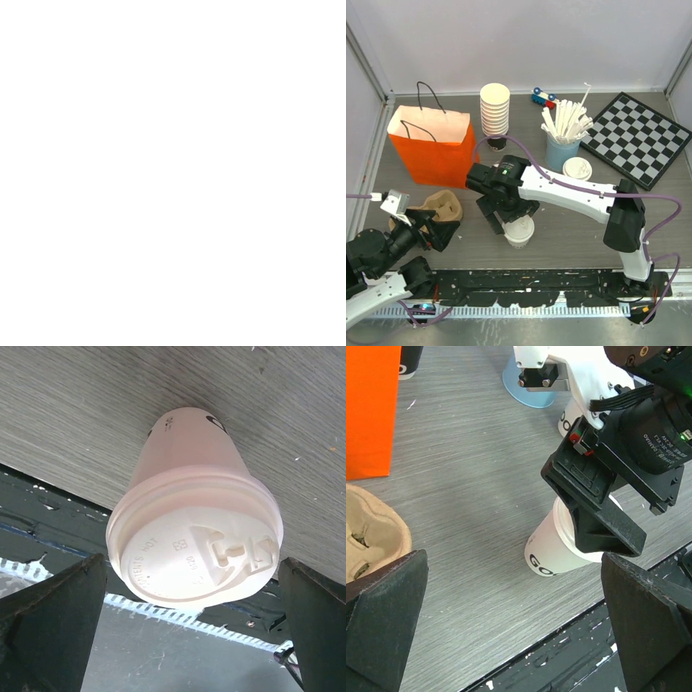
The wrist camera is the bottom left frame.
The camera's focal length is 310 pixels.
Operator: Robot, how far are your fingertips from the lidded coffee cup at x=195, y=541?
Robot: 1.1 cm
